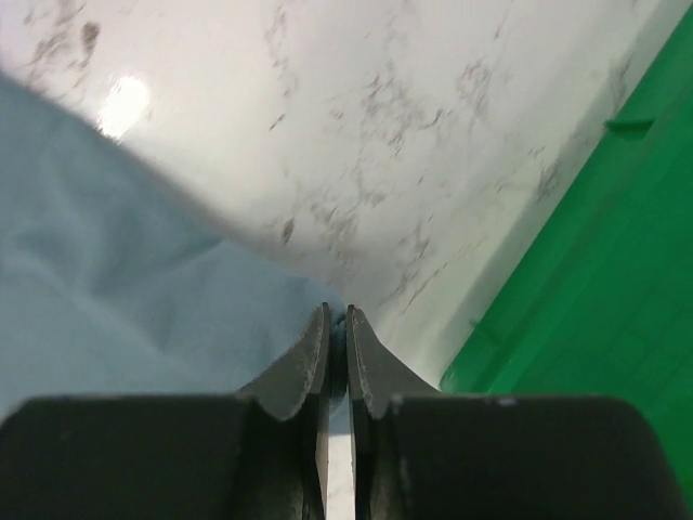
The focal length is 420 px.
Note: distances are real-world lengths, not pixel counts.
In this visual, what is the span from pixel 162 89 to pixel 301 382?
17.8 centimetres

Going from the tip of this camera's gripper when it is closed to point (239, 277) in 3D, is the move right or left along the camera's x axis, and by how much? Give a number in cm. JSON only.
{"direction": "left", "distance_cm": 5.0}

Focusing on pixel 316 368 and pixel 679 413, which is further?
pixel 679 413

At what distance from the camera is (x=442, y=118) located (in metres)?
0.218

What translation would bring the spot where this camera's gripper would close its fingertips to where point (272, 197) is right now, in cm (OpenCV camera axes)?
(-3.6, -5.4, 7.1)

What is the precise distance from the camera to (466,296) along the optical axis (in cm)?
24.3

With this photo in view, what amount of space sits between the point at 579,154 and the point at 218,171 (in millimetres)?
193

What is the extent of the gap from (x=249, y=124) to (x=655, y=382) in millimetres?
291

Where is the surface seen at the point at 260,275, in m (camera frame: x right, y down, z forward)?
(-0.041, 0.007, 0.207)

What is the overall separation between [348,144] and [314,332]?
4.97 inches

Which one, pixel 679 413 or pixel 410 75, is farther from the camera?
pixel 679 413

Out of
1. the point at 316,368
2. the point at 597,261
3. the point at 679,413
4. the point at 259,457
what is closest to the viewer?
the point at 259,457

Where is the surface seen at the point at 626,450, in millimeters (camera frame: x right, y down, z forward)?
(21, 14, 31)

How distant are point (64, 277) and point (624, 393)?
332 mm

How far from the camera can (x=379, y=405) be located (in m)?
0.070

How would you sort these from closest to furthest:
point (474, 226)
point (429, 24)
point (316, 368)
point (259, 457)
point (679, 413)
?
point (259, 457) < point (316, 368) < point (429, 24) < point (474, 226) < point (679, 413)

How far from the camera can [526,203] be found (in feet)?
0.764

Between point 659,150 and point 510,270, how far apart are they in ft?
0.310

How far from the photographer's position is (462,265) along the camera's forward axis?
239 mm

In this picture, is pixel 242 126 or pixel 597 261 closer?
pixel 597 261

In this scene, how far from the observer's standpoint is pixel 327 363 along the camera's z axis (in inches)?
3.94

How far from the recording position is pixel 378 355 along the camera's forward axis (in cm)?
10.0

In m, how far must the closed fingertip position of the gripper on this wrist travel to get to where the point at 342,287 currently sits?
0.087

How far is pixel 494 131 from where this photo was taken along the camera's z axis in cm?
22.2

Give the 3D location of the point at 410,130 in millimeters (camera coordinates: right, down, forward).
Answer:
(34, -67, 218)

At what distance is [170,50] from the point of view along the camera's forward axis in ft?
0.653

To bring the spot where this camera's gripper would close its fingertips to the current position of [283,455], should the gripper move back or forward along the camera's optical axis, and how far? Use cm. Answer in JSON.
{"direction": "back", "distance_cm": 9.9}
